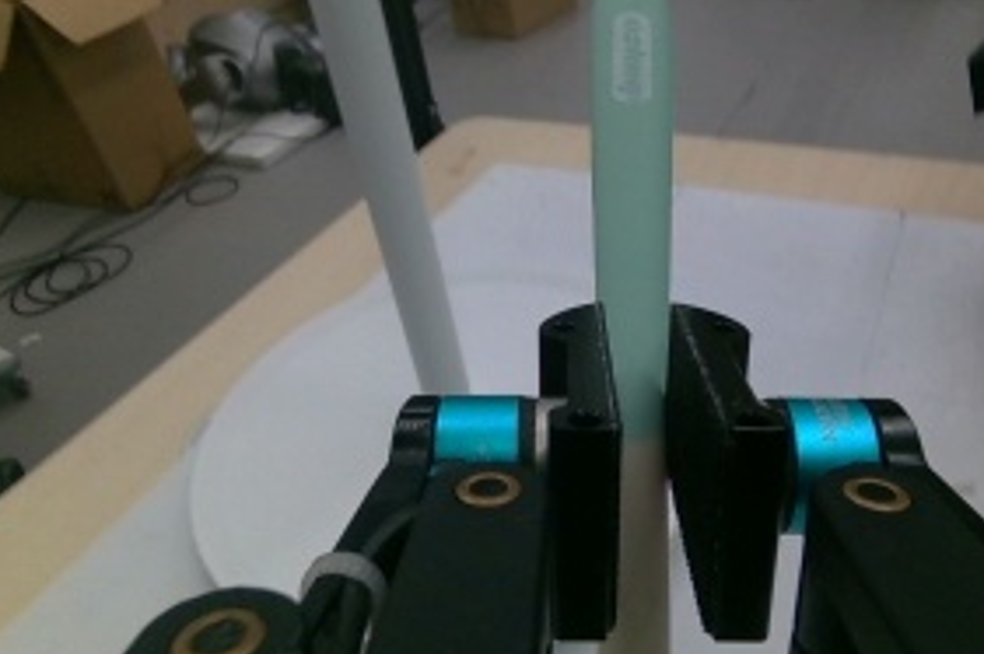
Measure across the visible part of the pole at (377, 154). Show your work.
Actual size ≈ 1.7 cm
Endpoints: (356, 160), (411, 146)
Apparent size = sqrt((411 - 356)^2 + (160 - 146)^2) = 57 px
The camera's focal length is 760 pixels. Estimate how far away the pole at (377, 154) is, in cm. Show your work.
Depth = focal length * actual size / apparent size = 760 * 1.7 / 57 = 22.7 cm
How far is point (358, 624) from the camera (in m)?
0.061
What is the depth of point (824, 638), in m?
0.072
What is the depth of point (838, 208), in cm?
41.9
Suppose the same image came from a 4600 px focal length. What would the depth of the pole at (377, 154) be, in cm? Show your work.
Depth = focal length * actual size / apparent size = 4600 * 1.7 / 57 = 137.2 cm
